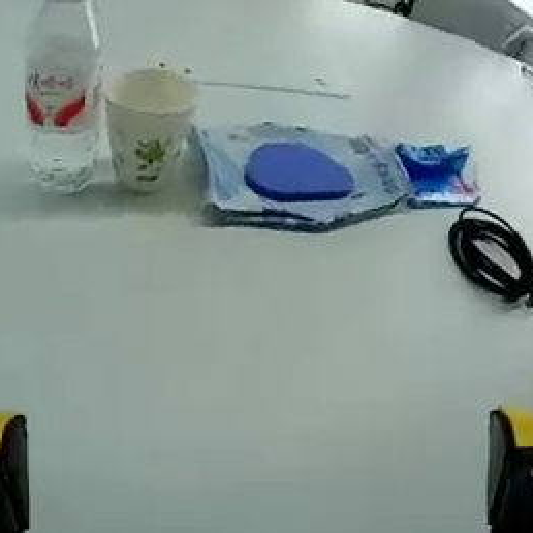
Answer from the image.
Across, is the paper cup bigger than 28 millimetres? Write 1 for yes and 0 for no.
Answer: 1
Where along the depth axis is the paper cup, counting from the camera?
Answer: Somewhere near 304 millimetres.
